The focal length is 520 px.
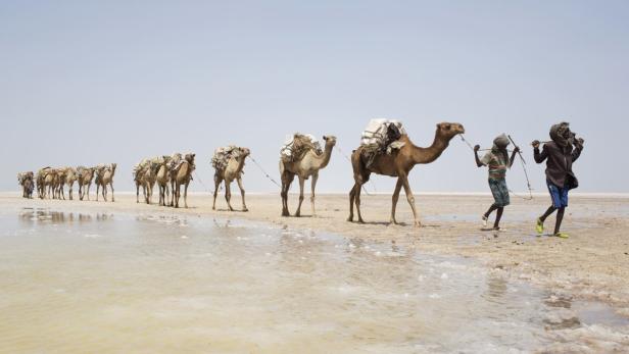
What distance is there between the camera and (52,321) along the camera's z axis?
14.4 feet

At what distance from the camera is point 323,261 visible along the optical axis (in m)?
8.03

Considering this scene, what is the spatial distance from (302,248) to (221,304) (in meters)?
4.62

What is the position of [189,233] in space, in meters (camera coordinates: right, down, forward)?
(-2.95, 1.32, 12.31)

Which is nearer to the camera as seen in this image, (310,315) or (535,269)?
(310,315)

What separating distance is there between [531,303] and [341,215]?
48.3 feet

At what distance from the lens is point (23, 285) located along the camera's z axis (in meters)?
5.93

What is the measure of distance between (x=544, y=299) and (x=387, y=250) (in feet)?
13.4

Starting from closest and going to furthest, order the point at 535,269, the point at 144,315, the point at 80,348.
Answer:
the point at 80,348 < the point at 144,315 < the point at 535,269

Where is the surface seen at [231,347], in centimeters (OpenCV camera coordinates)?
(-60, 123, 378)

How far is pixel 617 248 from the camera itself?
9703 mm

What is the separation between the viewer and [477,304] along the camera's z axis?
5.28m

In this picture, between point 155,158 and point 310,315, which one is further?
point 155,158

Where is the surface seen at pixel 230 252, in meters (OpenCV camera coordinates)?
(-1.44, 1.29, 8.91)

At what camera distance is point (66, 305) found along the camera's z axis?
4.97m

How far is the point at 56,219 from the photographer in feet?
54.9

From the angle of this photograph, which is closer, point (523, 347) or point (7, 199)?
point (523, 347)

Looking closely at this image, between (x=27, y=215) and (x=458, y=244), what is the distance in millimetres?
15804

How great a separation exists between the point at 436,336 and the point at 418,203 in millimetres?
30512

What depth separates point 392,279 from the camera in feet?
21.7

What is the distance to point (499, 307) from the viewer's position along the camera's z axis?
5156 millimetres

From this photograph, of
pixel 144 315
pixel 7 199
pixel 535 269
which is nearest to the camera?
pixel 144 315

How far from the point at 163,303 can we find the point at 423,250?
18.6ft
